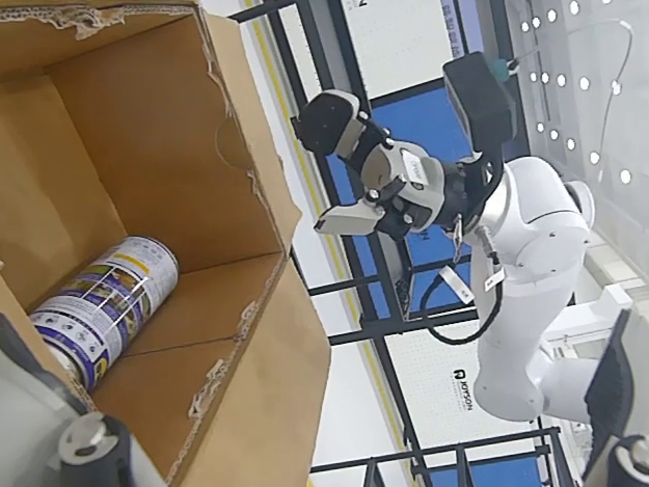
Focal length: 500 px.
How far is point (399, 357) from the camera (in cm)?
365.3
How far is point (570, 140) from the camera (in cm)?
631.1
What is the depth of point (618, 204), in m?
6.021
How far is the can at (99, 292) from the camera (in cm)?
37.2
